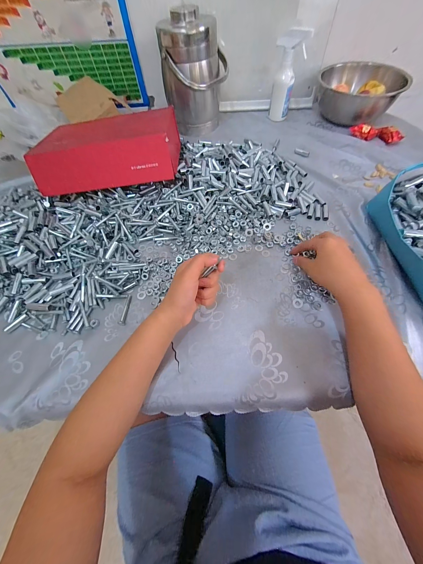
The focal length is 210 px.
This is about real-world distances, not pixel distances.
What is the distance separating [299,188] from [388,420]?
1.466 ft

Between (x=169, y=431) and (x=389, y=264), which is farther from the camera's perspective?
(x=169, y=431)

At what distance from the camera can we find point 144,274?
395mm

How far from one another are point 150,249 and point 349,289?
0.36 metres

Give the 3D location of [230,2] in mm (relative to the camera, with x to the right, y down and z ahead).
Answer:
(52, -763, 572)

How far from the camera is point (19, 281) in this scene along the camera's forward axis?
39.0cm

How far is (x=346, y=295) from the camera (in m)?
0.28

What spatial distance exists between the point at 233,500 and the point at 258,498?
0.04 m

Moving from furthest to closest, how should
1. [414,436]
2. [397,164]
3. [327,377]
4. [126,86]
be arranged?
1. [126,86]
2. [397,164]
3. [327,377]
4. [414,436]

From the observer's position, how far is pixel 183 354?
1.057ft

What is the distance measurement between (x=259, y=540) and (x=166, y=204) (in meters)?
0.59

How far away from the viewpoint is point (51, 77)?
0.65 metres

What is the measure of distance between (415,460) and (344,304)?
0.550 feet

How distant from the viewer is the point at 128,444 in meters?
0.42

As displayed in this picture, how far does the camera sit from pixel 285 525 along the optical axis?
31.9cm

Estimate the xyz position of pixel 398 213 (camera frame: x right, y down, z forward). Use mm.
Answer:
(315, -115, 353)

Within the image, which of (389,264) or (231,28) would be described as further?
(231,28)

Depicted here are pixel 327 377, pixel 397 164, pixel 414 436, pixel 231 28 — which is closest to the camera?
pixel 414 436

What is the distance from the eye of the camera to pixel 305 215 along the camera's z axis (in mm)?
451

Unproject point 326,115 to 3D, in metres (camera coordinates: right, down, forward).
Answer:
(0.362, -0.523, 0.655)

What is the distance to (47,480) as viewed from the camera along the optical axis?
220 millimetres

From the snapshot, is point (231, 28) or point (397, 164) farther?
point (231, 28)

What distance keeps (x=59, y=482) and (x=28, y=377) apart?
0.17 m
